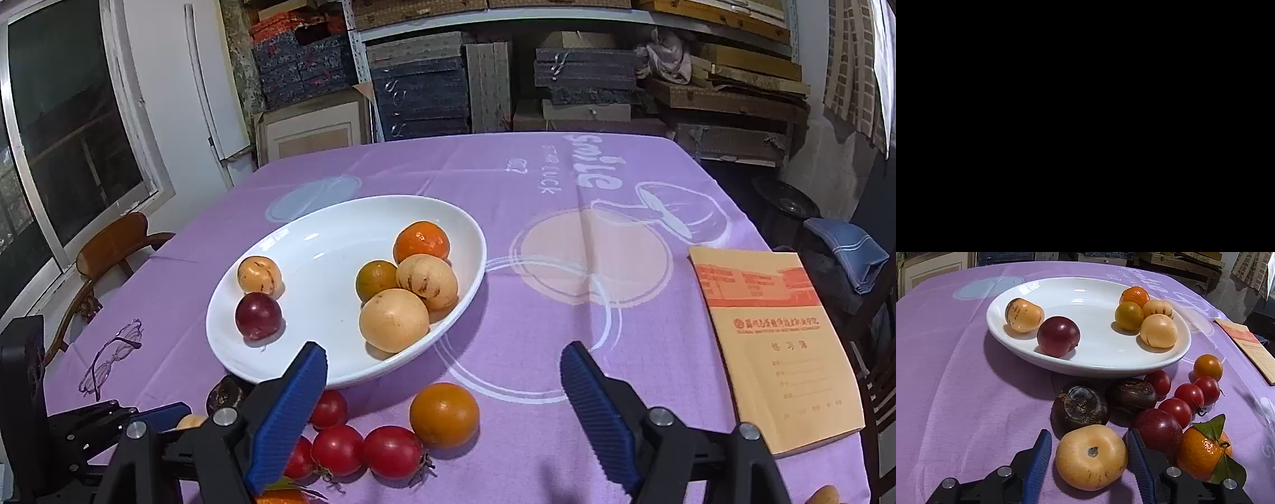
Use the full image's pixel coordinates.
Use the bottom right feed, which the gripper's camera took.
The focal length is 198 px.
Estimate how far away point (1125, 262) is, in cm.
122.4
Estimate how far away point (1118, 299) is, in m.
0.318
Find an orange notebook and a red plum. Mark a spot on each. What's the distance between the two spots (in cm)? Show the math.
Orange notebook: at (1254, 350), depth ~ 33.0 cm
Red plum: at (1058, 336), depth ~ 17.5 cm
Gap in the image plane ~ 40.1 cm
Depth gap = 33.0 - 17.5 = 15.5 cm
Straight-line distance = sqrt(gap in the image plane**2 + depth gap**2) = sqrt(40.1**2 + 15.5**2) = 43.0 cm
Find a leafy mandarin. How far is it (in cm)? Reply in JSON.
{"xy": [1204, 452], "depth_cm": 11.4}
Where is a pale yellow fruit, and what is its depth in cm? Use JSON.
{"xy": [1091, 456], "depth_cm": 11.1}
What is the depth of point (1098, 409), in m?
0.146
